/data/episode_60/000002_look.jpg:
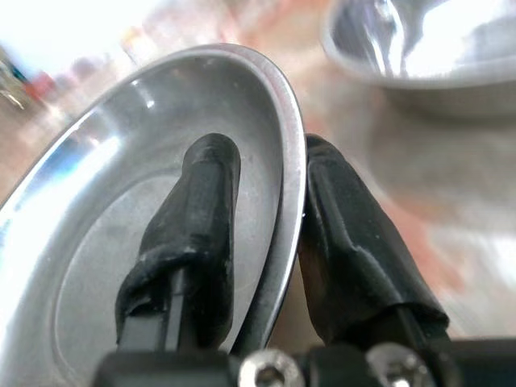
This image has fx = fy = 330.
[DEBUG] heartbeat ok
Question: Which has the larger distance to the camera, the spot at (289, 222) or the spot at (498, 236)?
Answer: the spot at (498, 236)

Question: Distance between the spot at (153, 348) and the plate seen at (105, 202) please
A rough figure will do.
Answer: ~148 millimetres

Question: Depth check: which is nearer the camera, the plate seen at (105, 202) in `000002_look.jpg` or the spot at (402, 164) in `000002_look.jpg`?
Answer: the spot at (402, 164) in `000002_look.jpg`

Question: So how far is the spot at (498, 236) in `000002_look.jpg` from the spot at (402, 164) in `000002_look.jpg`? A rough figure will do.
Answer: ~40 millimetres

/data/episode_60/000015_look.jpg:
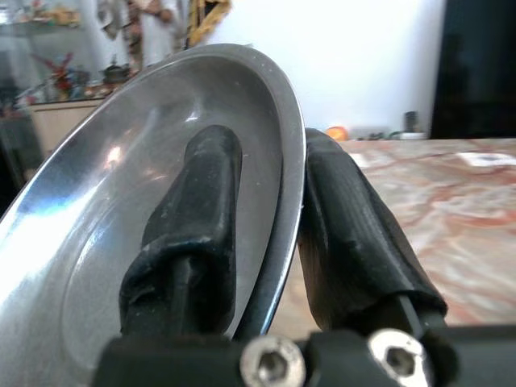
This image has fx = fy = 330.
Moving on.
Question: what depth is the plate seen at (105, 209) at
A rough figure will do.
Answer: ~196 millimetres

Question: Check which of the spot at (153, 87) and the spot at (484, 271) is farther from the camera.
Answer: the spot at (484, 271)

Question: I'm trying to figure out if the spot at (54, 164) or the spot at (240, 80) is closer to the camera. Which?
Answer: the spot at (240, 80)

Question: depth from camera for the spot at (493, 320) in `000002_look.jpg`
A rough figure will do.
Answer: ~81 millimetres

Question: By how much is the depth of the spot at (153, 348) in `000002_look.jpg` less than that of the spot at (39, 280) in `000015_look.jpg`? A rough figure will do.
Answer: 116 millimetres

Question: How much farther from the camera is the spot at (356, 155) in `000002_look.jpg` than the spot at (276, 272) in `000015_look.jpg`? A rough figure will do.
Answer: 71 millimetres

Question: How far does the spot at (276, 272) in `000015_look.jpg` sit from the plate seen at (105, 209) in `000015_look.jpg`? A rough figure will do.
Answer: ~163 millimetres

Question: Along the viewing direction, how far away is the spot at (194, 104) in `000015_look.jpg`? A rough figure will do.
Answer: ~172 millimetres

